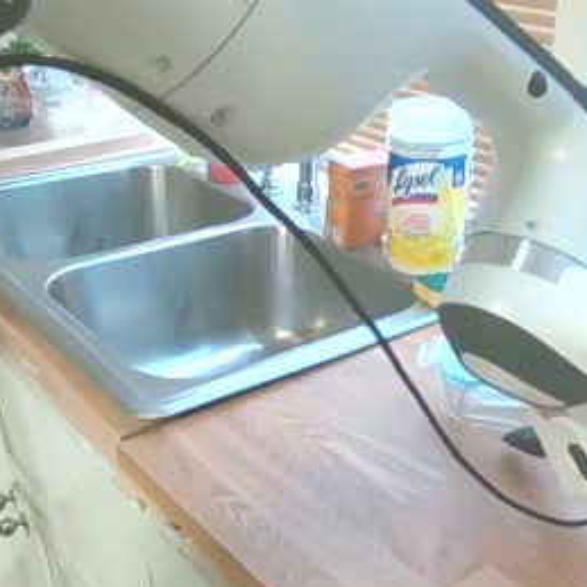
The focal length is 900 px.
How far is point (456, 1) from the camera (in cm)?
42.2
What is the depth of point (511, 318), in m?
0.493
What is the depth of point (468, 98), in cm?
49.1
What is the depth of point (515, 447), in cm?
79.3
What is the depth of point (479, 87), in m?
0.474
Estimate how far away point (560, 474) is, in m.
0.705
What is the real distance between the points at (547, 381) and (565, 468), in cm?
20.1
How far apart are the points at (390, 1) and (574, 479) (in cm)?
41.1
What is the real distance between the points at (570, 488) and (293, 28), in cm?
45.7
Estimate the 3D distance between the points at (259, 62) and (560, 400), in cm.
26.8
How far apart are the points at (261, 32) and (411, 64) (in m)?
0.088
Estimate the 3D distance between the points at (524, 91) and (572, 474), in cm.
31.5
